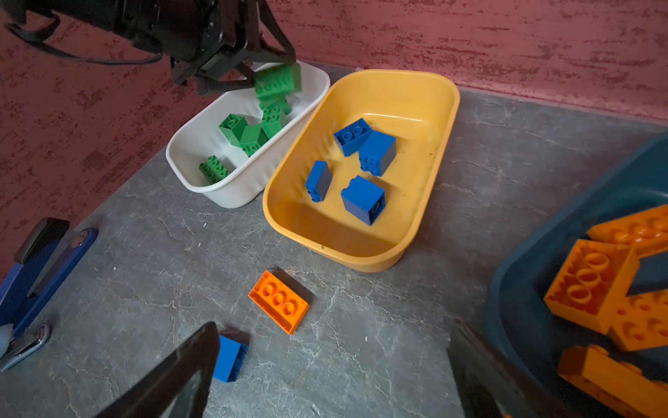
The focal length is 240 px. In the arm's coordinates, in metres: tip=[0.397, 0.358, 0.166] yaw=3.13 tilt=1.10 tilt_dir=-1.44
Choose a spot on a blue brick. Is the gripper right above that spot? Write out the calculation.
Blue brick: pixel (230, 358)
Spot straight below the gripper: (370, 361)
Gap right in the image ≈ -0.134 m
Gap up in the image ≈ 0.004 m
Image right, in the arm's axes = (cos(yaw), sin(yaw)) = (cos(3.13), sin(3.13)) = (-1.000, 0.012)
Image up, in the arm's axes = (-sin(yaw), cos(yaw)) = (-0.012, -1.000)
Move = gap right · image right + gap up · image up = -0.134 · (-1.000, 0.012) + 0.004 · (-0.012, -1.000) = (0.134, -0.006) m
Target = tip + move = (0.397, 0.358) + (0.134, -0.006) = (0.531, 0.352) m
Distance to move = √(0.134² + (-0.006)²) = 0.134 m
Lined up (within 0.02 m)? 0.134 ≥ 0.02, so no
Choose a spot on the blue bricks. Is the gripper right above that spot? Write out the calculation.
Blue bricks: pixel (363, 199)
Spot straight below the gripper: (370, 361)
Gap right in the image ≈ 0.010 m, after correcting for the viewing angle (in raw pixels, the point is left of the landing spot)
Gap up in the image ≈ 0.139 m
Image right, in the arm's axes = (cos(yaw), sin(yaw)) = (cos(3.13), sin(3.13)) = (-1.000, 0.012)
Image up, in the arm's axes = (-sin(yaw), cos(yaw)) = (-0.012, -1.000)
Move = gap right · image right + gap up · image up = 0.010 · (-1.000, 0.012) + 0.139 · (-0.012, -1.000) = (-0.012, -0.139) m
Target = tip + move = (0.397, 0.358) + (-0.012, -0.139) = (0.385, 0.219) m
Distance to move = √((-0.012)² + (-0.139)²) = 0.140 m
Lined up (within 0.02 m)? 0.140 ≥ 0.02, so no
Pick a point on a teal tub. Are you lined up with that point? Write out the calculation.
Teal tub: pixel (531, 275)
Spot straight below the gripper: (370, 361)
Gap right in the image ≈ 0.152 m
Gap up in the image ≈ 0.059 m
Image right, in the arm's axes = (cos(yaw), sin(yaw)) = (cos(3.13), sin(3.13)) = (-1.000, 0.012)
Image up, in the arm's axes = (-sin(yaw), cos(yaw)) = (-0.012, -1.000)
Move = gap right · image right + gap up · image up = 0.152 · (-1.000, 0.012) + 0.059 · (-0.012, -1.000) = (-0.153, -0.057) m
Target = tip + move = (0.397, 0.358) + (-0.153, -0.057) = (0.244, 0.301) m
Distance to move = √((-0.153)² + (-0.057)²) = 0.163 m
Lined up (within 0.02 m)? 0.163 ≥ 0.02, so no
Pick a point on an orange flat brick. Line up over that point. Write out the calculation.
Orange flat brick: pixel (279, 300)
Spot straight below the gripper: (370, 361)
Gap right in the image ≈ -0.092 m
Gap up in the image ≈ 0.053 m
Image right, in the arm's axes = (cos(yaw), sin(yaw)) = (cos(3.13), sin(3.13)) = (-1.000, 0.012)
Image up, in the arm's axes = (-sin(yaw), cos(yaw)) = (-0.012, -1.000)
Move = gap right · image right + gap up · image up = -0.092 · (-1.000, 0.012) + 0.053 · (-0.012, -1.000) = (0.091, -0.054) m
Target = tip + move = (0.397, 0.358) + (0.091, -0.054) = (0.488, 0.304) m
Distance to move = √(0.091² + (-0.054)²) = 0.106 m
Lined up already (within 0.02 m)? 0.106 ≥ 0.02, so no
